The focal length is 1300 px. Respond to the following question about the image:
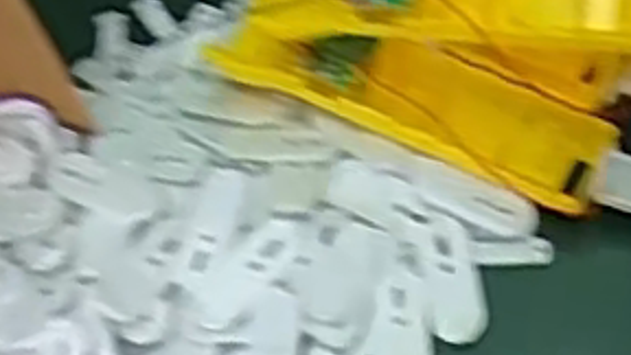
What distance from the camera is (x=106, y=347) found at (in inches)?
18.36

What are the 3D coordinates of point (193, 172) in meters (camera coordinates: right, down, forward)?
(-0.046, -0.002, 0.503)

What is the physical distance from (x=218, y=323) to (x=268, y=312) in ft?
0.06

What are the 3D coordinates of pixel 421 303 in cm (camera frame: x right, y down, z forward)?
(3.9, 4.6, 47.4)

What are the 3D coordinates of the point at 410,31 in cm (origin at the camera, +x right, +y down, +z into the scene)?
(3.6, -5.4, 48.6)

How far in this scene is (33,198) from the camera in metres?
0.49

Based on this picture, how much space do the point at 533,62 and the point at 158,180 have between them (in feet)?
0.49

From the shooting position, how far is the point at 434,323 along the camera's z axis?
0.47 meters

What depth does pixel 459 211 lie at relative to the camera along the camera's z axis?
49.0 cm

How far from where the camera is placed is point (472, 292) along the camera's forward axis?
0.48 metres

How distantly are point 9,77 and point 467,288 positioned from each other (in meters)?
0.19

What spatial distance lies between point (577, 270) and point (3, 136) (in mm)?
220

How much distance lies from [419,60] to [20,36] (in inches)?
5.83

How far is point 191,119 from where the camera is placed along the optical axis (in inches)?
20.64

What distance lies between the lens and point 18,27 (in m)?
0.47

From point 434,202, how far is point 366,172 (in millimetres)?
29

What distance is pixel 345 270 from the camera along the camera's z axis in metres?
0.48

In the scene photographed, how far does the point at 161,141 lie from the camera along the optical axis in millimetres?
515
